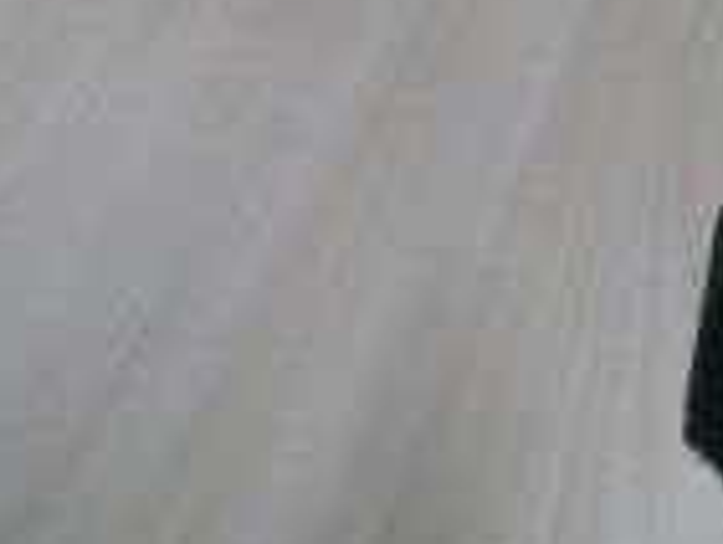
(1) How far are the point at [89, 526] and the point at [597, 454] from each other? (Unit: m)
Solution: 0.074 m
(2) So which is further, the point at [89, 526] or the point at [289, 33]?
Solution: The point at [289, 33]
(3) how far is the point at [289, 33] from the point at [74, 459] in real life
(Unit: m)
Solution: 0.096 m
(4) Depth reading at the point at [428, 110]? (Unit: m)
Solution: 0.206 m
